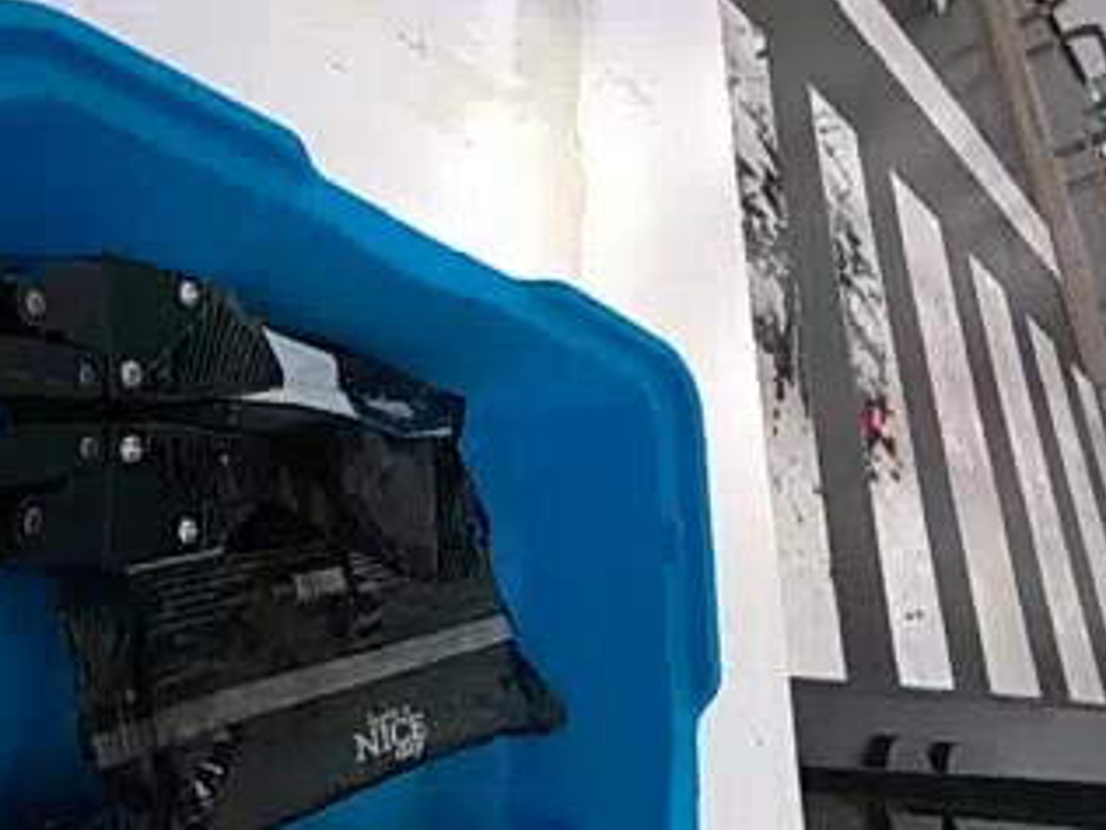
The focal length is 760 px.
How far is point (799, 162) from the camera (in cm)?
273.4
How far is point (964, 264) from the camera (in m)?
3.897
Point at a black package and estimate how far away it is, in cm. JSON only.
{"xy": [299, 663], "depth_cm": 19.3}
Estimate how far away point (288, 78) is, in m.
0.285
